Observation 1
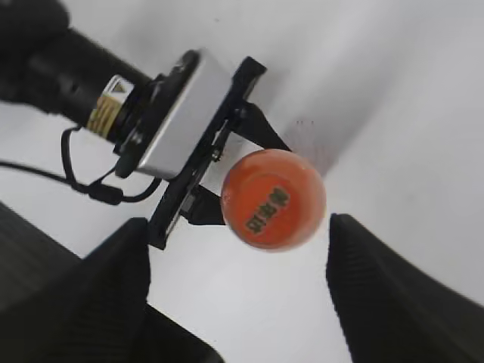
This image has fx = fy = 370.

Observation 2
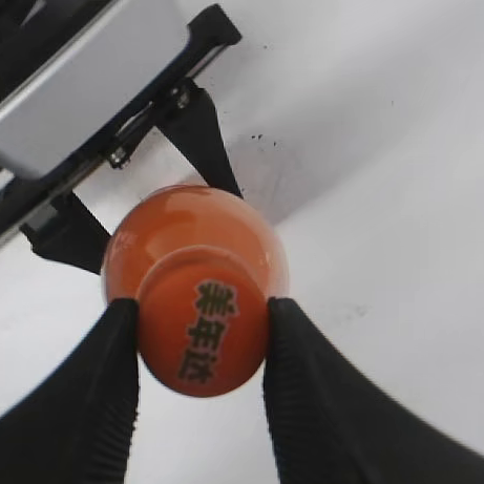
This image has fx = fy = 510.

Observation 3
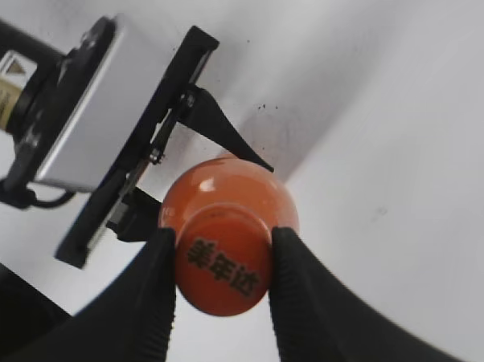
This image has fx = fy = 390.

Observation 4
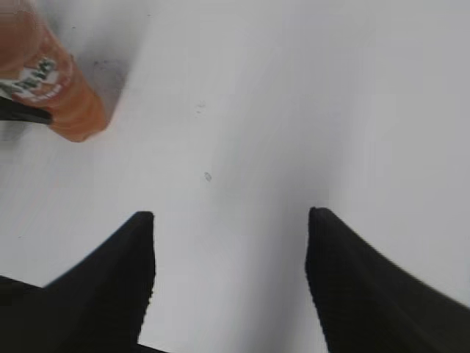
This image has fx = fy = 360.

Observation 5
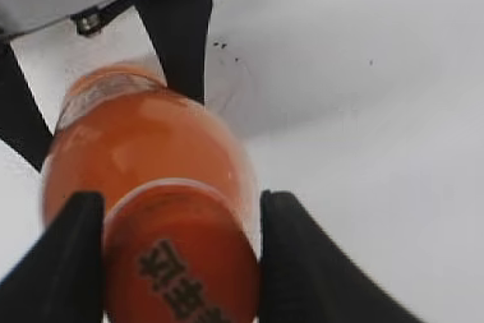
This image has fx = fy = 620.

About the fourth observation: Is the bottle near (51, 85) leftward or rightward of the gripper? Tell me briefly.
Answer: My answer: left.
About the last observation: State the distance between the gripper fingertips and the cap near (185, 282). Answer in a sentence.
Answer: It measures 0.014 m.
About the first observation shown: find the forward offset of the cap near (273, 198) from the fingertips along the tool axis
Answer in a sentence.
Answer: I'd say 0.034 m.
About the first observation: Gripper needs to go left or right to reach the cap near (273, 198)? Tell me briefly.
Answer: From what I can see, right.
